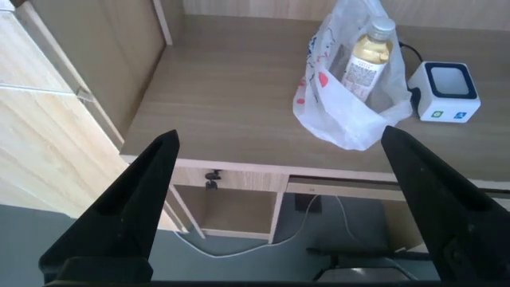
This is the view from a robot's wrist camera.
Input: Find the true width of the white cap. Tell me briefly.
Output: Width-wise, the white cap comes in at 3.7 centimetres.
